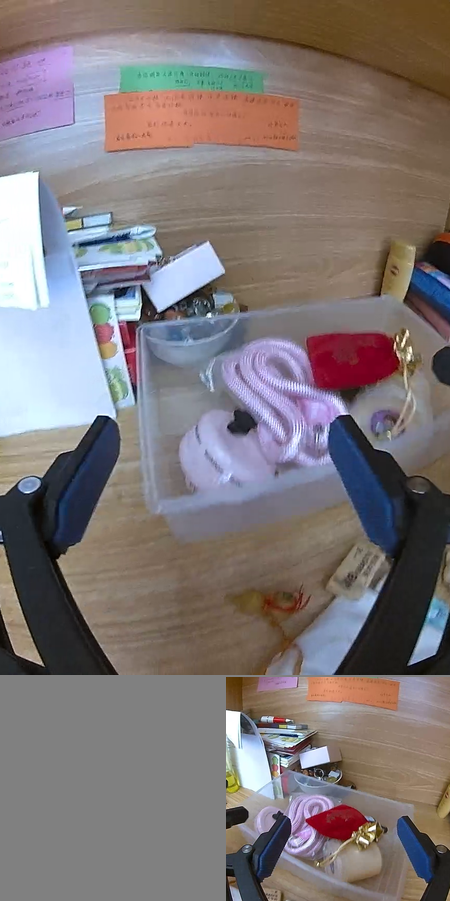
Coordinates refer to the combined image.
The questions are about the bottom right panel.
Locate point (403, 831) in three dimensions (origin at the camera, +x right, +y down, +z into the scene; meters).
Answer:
(0.047, 0.031, 0.098)

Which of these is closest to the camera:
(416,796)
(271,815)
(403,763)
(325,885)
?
(325,885)

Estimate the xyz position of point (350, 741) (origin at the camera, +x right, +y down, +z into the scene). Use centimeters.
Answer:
(2.9, -11.0, 33.6)

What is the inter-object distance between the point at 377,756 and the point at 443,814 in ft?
0.72

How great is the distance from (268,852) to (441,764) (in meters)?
0.36

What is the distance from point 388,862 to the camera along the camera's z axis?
8.61 inches

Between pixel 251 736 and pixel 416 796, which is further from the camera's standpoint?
pixel 416 796

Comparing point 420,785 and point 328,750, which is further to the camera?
point 420,785

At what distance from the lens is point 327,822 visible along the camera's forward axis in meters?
0.19

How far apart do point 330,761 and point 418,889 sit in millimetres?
288

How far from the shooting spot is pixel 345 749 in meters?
0.35

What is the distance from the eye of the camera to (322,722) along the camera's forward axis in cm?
33.3

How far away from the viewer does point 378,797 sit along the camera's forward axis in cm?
24.6

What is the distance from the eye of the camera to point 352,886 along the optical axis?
127 mm

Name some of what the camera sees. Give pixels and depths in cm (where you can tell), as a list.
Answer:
- red pouch (336, 821): 18.9 cm
- bin (392, 892)
- pink rope (306, 811)

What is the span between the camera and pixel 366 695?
26.5cm

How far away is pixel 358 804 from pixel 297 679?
325 millimetres

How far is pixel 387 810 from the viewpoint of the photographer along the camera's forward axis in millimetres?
249
